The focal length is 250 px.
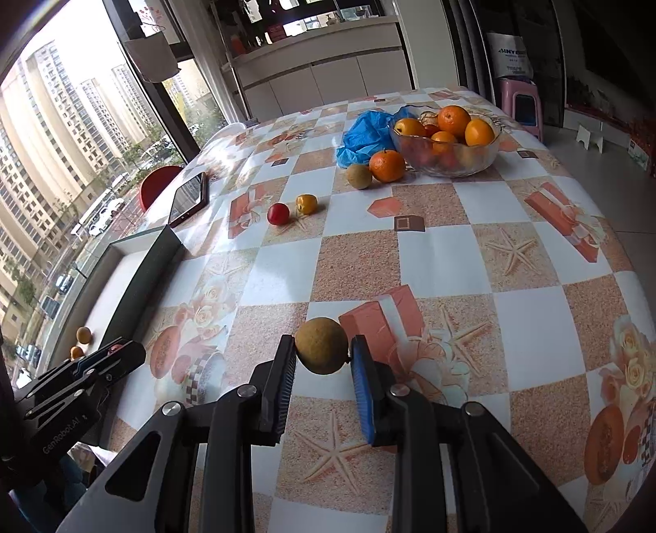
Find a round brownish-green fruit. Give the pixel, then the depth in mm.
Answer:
[321, 345], 108 mm

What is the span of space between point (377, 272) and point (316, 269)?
4.8 cm

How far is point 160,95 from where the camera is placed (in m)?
0.886

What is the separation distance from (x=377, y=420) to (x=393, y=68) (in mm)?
1678

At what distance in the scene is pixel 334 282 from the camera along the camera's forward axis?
0.182m

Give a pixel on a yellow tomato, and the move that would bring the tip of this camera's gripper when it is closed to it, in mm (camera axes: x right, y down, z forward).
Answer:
[306, 204], offset (-16, -110, 107)

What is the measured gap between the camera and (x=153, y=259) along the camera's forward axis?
0.254 m

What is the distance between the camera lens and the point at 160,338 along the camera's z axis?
204 millimetres

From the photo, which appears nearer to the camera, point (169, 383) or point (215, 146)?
point (169, 383)

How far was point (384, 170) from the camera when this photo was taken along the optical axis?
8.83 inches

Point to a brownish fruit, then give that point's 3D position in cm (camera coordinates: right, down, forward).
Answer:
[359, 176], at (3.6, -10.1, 22.9)

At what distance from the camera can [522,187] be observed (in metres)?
0.180

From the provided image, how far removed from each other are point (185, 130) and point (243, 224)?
1.359 meters

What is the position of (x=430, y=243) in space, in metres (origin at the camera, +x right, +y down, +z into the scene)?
(0.082, -0.028, 0.178)

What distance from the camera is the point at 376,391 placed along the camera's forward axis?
0.248 ft

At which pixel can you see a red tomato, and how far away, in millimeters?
(278,213), 237 millimeters

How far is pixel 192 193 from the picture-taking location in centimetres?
38.6

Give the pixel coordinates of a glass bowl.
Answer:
[484, 158]

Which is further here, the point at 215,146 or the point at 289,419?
the point at 215,146

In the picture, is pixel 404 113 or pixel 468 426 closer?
pixel 468 426

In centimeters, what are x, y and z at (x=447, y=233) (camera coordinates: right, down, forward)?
(9.8, -3.7, 17.9)

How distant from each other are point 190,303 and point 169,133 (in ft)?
4.687
